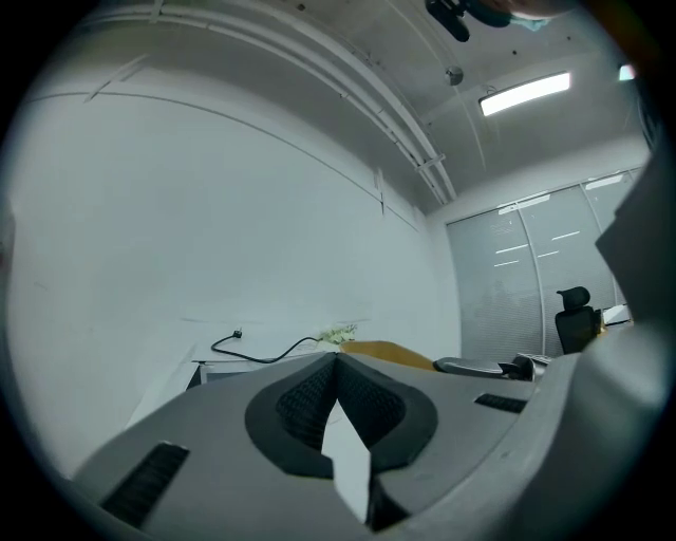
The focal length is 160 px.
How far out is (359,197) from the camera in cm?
140.1

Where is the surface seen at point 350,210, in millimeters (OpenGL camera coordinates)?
(87, 497, -1266)

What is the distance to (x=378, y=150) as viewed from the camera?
2066 millimetres

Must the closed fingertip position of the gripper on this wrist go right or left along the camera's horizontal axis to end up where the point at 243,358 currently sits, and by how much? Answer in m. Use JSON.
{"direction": "left", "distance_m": 0.253}

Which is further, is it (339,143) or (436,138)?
(436,138)

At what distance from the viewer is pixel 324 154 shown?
120.3cm

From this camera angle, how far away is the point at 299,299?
0.834m

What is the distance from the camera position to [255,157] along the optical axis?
2.598 ft

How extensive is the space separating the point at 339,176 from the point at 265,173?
26.44 inches

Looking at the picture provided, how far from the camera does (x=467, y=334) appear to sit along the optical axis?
196.8 cm

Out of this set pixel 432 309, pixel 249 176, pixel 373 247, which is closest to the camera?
pixel 249 176

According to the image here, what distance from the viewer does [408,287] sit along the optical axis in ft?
5.383

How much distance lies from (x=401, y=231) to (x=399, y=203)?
0.506 meters

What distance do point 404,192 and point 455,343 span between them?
250.2 cm

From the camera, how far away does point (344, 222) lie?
118.7cm

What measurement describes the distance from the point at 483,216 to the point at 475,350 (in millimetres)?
2119

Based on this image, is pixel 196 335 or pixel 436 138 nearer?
pixel 196 335

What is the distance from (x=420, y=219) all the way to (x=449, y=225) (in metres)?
0.558

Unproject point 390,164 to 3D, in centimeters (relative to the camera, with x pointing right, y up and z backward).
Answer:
(80.9, 170.5, -220.5)

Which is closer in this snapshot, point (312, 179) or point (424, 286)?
point (312, 179)

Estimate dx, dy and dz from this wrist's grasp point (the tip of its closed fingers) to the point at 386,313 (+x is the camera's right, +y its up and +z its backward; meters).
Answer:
(0.386, -0.309, -1.187)

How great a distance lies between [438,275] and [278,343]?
264.7 centimetres

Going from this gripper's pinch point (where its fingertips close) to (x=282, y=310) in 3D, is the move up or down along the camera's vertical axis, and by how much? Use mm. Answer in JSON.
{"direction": "down", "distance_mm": 145}

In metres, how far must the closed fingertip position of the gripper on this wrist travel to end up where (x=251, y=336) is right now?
0.706

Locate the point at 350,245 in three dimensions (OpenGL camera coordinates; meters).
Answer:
(0.078, 0.187, -1.173)

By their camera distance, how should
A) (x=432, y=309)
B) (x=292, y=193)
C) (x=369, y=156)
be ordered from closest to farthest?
(x=292, y=193), (x=369, y=156), (x=432, y=309)

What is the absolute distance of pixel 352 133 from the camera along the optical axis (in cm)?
166.6
